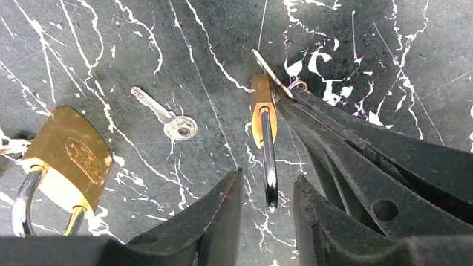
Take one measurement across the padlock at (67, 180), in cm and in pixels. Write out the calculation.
Real size ≈ 4.4 cm
Edge pixels: (18, 161), (101, 193)
Size in pixels = √((101 − 18)² + (193 − 161)²) = 89 px
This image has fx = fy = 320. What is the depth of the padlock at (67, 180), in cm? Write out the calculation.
Distance = focal length × real size / size in pixels = 320 × 4.4 / 89 = 15.8 cm
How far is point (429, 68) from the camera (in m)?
0.175
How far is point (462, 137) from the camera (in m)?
0.214
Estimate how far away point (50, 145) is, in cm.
15.4
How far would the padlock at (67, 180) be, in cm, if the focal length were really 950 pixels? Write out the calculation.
Distance = focal length × real size / size in pixels = 950 × 4.4 / 89 = 47.0 cm
